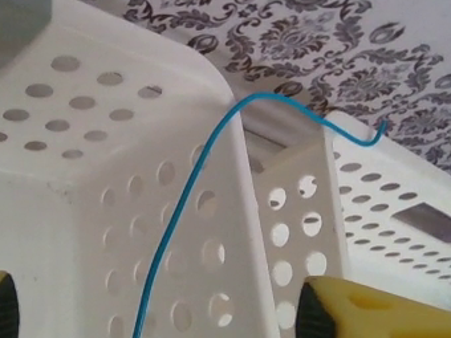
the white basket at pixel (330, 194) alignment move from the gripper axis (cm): right 6.0 and down 3.3
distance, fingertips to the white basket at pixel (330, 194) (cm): 10.5
